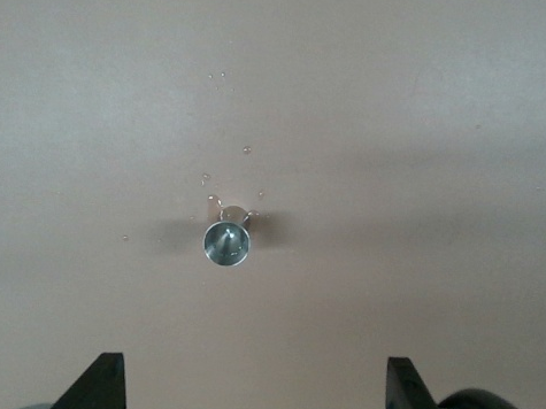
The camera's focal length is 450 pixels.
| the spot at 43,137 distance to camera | 55cm |
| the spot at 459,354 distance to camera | 61cm |
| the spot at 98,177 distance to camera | 56cm |
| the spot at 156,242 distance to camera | 57cm |
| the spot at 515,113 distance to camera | 56cm |
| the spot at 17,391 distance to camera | 60cm |
